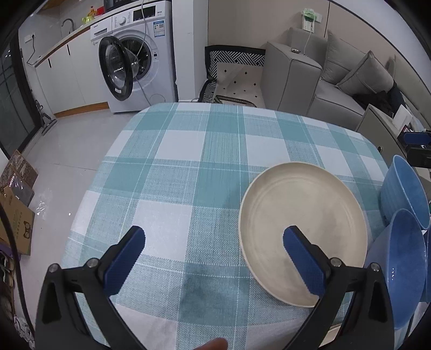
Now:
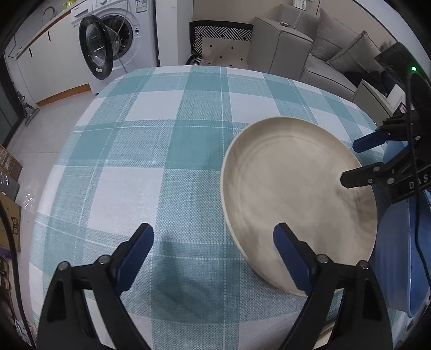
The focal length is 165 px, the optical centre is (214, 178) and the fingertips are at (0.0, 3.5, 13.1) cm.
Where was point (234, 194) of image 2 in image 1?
[249, 227]
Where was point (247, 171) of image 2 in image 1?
[259, 209]
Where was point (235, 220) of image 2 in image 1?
[249, 247]
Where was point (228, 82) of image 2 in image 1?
[244, 123]
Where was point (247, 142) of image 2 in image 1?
[261, 184]
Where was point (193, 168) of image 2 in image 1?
[216, 206]
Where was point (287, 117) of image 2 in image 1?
[296, 162]
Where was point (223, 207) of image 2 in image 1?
[240, 238]
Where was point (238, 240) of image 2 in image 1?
[250, 263]
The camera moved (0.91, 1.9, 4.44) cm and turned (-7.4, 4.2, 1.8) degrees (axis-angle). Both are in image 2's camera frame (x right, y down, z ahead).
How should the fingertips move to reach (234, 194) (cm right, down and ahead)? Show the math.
Same point in image 1: (249, 227)
Lens distortion: too large to triangulate
Estimated depth ~ 14.4 cm
Right of the camera = (x - centre x) * depth / focal length = (234 - 214) * 14.4 / 165 = 1.7 cm
Down from the camera = (y - centre y) * depth / focal length = (194 - 178) * 14.4 / 165 = 1.4 cm
From the fingertips = (right, down, depth) - fingertips = (1.7, 1.4, 14.4) - (0.0, 3.5, 13.1) = (1.7, -2.1, 1.3) cm
Between the fingers? no
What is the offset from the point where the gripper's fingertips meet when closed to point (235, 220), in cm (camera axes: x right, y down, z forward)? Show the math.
Same point in image 1: (249, 247)
Lens distortion: small
With the camera's turn undone = (249, 247) rotated by (7.4, -4.2, -1.8) degrees = (237, 222)
Parallax in x = 237 - 235 = 2 px, too small to triangulate
Estimated depth ~ 13.1 cm
Right of the camera = (x - centre x) * depth / focal length = (235 - 214) * 13.1 / 165 = 1.7 cm
Down from the camera = (y - centre y) * depth / focal length = (220 - 178) * 13.1 / 165 = 3.3 cm
From the fingertips = (right, down, depth) - fingertips = (1.7, 3.3, 13.1) - (0.0, 3.5, 13.1) = (1.7, -0.2, 0.0) cm
Between the fingers? yes
